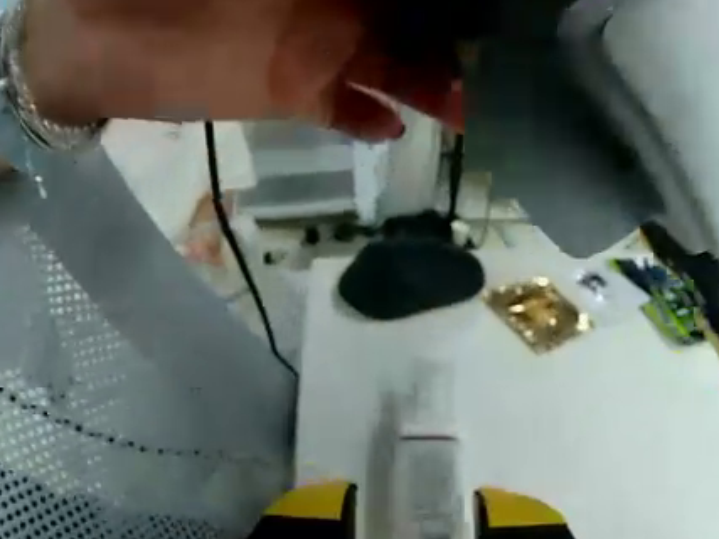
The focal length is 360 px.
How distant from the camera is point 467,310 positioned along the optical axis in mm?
231

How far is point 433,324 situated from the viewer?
8.77 inches

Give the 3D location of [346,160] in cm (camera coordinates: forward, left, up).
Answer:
(110.2, 5.0, 34.5)

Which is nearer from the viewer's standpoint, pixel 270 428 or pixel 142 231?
pixel 142 231

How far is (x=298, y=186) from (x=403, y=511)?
1060 mm

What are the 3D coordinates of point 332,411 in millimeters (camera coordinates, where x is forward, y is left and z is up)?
(175, 16, -73)

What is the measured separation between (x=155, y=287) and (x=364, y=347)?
4.89 inches

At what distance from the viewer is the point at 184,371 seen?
14.5 cm

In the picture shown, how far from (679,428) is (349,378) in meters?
0.205

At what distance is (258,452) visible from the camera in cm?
15.4

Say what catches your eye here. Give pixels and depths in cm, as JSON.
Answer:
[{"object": "small white tube", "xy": [428, 512], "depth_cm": 9.9}, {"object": "table", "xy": [566, 408], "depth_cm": 16.0}]

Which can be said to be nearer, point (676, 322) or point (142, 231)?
point (142, 231)

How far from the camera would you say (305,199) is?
110.2 cm

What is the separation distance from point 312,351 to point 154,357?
0.100 metres

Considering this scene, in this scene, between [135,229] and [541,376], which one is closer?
[135,229]

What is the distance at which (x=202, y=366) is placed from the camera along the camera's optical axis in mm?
156

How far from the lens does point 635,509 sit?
10.3cm

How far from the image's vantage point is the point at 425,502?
0.102 m
